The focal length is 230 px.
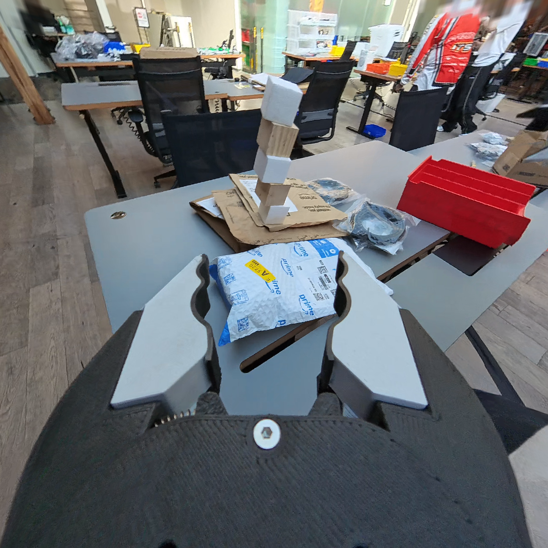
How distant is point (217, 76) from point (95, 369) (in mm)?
5335

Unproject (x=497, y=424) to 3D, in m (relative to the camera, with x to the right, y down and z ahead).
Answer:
(0.319, 0.214, 0.328)

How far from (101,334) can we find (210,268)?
1.254 meters

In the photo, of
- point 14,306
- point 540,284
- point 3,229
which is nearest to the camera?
point 14,306

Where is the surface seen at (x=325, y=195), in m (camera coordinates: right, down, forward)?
(0.154, -0.234, 0.689)

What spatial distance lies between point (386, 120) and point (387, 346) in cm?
551.8

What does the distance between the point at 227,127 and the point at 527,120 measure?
713.8 cm

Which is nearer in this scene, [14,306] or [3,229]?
[14,306]

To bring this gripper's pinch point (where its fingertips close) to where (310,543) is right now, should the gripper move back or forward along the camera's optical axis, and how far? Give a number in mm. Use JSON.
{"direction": "back", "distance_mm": 116}

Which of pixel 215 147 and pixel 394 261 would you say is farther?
pixel 215 147

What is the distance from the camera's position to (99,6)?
479.1 centimetres

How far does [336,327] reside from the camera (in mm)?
81

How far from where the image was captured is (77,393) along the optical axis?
6.2 cm

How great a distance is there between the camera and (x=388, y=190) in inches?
30.58

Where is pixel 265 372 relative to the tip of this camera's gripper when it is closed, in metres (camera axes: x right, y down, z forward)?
(-0.014, 0.170, 0.210)

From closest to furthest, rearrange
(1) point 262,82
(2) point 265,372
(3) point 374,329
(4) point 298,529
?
(4) point 298,529 → (3) point 374,329 → (2) point 265,372 → (1) point 262,82

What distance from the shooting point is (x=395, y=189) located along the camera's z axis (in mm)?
784

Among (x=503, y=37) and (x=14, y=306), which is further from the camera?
(x=503, y=37)

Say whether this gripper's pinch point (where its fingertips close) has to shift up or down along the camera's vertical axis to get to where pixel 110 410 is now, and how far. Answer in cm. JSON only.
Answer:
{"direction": "down", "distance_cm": 4.9}

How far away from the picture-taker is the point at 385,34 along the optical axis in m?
4.633

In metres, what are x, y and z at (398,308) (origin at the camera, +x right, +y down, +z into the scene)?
(0.048, 0.014, 0.090)

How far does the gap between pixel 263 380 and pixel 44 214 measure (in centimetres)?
263.9

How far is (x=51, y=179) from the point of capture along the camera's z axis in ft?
7.790

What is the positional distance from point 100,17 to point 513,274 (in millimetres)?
8216

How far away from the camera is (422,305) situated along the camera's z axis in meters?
0.466

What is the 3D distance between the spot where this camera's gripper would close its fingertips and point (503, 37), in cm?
518.7

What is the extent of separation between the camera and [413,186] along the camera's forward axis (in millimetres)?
628
